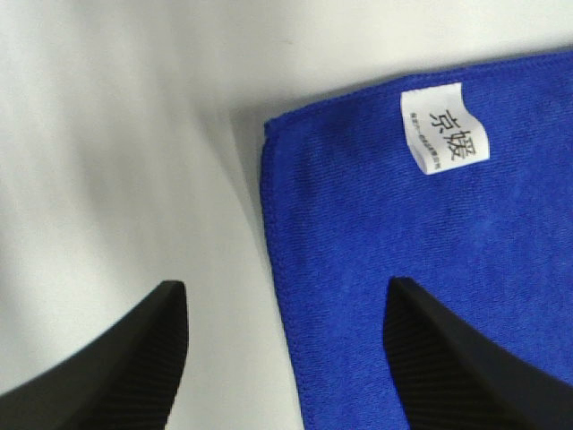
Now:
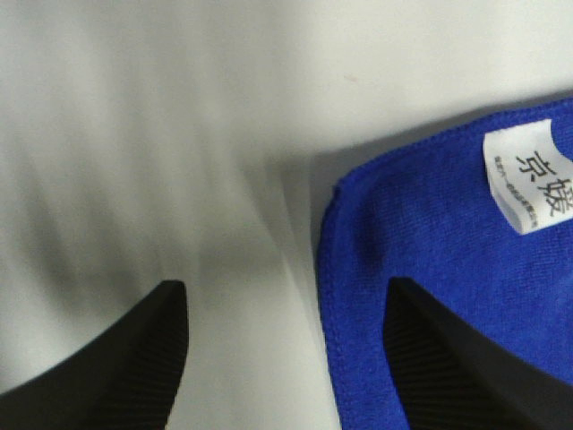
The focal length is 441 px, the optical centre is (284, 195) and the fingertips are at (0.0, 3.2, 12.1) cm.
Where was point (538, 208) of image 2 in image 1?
[441, 153]
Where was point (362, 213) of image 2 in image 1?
[298, 157]
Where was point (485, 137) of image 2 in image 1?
[402, 96]
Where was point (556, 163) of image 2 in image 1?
[462, 119]
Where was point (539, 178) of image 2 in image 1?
[446, 131]
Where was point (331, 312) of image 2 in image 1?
[275, 240]
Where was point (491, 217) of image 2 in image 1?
[411, 166]
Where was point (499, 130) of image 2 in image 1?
[413, 90]
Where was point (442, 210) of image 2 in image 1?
[368, 157]
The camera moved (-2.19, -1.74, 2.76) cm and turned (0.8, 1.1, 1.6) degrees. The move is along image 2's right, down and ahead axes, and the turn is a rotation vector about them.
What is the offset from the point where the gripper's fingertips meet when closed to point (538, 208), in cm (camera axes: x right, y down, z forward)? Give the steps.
In image 1: (441, 153)
Lens distortion: small
Without the rotation = (441, 153) rotated by (-0.8, -1.1, -1.6) degrees = (430, 155)
Shift in x = 430 - 538 = -108 px
Pixels from centre = 430 - 284 = 146 px
Depth = (focal length * move right - pixels from centre * move ahead) / shift = (441 * (-2.19) - 146 * 2.76) / (-108) = (-965.79 - 402.96) / (-108) = -1368.75 / (-108) = 12.7 cm
Right of the camera = (x - centre x) * depth / focal length = (538 - 284) * 12.7 / 441 = 7.3 cm
Down from the camera = (y - centre y) * depth / focal length = (208 - 195) * 12.7 / 441 = 0.4 cm
From the fingertips = (right, down, depth) - fingertips = (7.3, 0.4, 12.7) - (0.0, 3.2, 12.1) = (7.3, -2.8, 0.6) cm
Between the fingers? no
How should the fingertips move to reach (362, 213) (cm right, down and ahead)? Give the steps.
In image 1: (298, 157)
Lens distortion: small
Without the rotation = (298, 157) rotated by (-0.8, -1.1, -1.6) degrees = (289, 163)
Shift in x = 289 - 362 = -73 px
Pixels from centre = 289 - 284 = 5 px
Depth = (focal length * move right - pixels from centre * move ahead) / shift = (441 * (-2.19) - 5 * 2.76) / (-73) = (-965.79 - 13.8) / (-73) = -979.59 / (-73) = 13.4 cm
Right of the camera = (x - centre x) * depth / focal length = (362 - 284) * 13.4 / 441 = 2.4 cm
Down from the camera = (y - centre y) * depth / focal length = (213 - 195) * 13.4 / 441 = 0.5 cm
From the fingertips = (right, down, depth) - fingertips = (2.4, 0.5, 13.4) - (0.0, 3.2, 12.1) = (2.4, -2.7, 1.3) cm
Between the fingers? no
